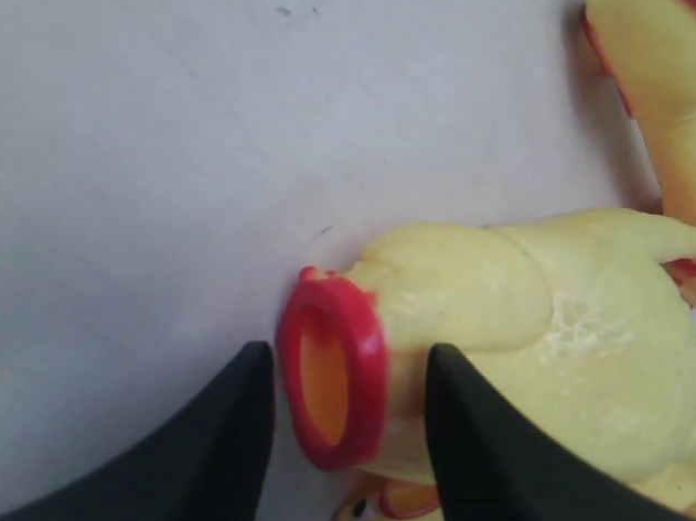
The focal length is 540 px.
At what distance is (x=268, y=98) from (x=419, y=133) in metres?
0.057

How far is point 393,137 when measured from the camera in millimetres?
170

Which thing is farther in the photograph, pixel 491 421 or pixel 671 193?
pixel 671 193

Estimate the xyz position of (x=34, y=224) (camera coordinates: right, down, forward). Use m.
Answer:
(-0.067, -0.008, 0.117)

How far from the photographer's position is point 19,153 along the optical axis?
11.2cm

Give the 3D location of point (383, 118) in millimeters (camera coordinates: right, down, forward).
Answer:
(11, -44, 166)

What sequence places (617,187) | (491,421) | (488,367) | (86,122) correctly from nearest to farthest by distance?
(491,421), (86,122), (488,367), (617,187)

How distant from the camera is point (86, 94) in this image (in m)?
0.116

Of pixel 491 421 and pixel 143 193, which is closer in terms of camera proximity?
pixel 491 421

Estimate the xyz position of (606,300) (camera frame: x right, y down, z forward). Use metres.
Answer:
(0.070, 0.011, 0.149)

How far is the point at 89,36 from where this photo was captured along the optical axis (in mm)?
114

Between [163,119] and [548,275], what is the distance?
0.345ft

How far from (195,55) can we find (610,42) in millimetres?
149

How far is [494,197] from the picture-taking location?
0.683 feet

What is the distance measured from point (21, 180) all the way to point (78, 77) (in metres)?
0.025

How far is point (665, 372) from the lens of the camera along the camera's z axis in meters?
0.151

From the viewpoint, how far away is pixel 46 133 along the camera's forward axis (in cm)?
11.4

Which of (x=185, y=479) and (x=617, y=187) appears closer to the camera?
(x=185, y=479)

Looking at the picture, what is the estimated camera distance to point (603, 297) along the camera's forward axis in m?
0.149

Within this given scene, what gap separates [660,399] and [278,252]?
11.2 cm

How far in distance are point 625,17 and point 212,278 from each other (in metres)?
0.161

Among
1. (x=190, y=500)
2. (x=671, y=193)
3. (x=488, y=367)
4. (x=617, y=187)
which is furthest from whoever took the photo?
(x=617, y=187)

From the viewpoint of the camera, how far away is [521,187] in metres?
0.217
